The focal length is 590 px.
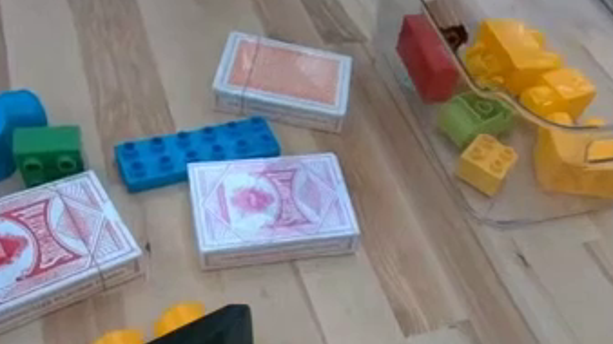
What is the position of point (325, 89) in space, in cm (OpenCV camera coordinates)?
(1.5, -5.8, 43.3)

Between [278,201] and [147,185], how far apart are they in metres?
0.079

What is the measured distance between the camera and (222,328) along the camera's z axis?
0.314 feet

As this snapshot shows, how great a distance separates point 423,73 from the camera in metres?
0.432

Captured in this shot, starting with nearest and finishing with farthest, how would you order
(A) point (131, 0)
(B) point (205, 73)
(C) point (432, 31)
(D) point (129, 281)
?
(D) point (129, 281) < (C) point (432, 31) < (B) point (205, 73) < (A) point (131, 0)

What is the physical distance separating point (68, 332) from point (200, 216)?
88 mm

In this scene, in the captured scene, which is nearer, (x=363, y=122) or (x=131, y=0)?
(x=363, y=122)

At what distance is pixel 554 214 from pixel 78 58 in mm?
348

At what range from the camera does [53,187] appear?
1.142ft

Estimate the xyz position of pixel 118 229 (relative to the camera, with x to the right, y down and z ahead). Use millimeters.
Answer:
(-98, 31, 335)

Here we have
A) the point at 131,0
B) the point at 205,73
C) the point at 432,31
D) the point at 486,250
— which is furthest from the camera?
the point at 131,0

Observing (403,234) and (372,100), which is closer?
(403,234)

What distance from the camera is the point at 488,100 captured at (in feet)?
1.216

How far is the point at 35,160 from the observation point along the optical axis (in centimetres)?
35.0

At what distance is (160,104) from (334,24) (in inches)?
6.70

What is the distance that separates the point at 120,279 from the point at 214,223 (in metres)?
0.057

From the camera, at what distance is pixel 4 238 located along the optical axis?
32.4 cm

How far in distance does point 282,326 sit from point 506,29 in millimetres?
315

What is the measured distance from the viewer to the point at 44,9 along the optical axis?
47.7cm

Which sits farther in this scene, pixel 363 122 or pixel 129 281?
pixel 363 122

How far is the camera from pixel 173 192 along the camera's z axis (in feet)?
1.243

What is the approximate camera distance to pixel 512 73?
0.457 meters

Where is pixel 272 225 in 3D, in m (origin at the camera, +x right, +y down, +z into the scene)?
(-0.018, 0.031, 0.349)
